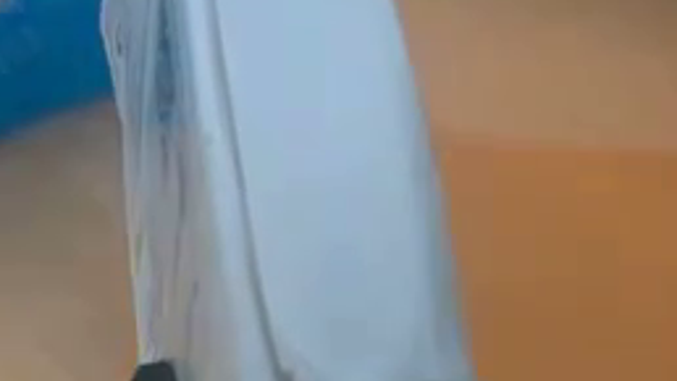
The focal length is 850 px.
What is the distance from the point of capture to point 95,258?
0.27 metres

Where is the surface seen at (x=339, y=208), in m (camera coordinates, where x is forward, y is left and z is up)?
(0.063, 0.000, -0.001)

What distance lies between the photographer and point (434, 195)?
0.07m

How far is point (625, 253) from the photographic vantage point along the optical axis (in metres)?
0.26

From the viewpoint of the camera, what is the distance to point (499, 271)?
0.26 metres

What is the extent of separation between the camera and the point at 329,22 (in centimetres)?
7.3

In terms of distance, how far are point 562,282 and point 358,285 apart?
202mm

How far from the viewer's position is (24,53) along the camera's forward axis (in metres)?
0.28

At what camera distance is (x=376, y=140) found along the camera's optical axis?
0.219 ft

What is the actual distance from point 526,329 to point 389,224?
0.620 feet

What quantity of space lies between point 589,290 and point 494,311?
2.6 centimetres

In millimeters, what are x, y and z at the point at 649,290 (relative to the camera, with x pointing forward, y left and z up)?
(251, -82, -28)

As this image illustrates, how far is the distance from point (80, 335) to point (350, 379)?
21.4 cm

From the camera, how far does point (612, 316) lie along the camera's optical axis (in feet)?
0.81

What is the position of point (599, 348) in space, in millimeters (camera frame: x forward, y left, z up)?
(240, -67, -42)

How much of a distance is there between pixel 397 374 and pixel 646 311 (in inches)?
8.09

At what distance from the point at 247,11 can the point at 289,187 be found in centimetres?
1.7

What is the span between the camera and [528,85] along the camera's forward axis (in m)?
0.30
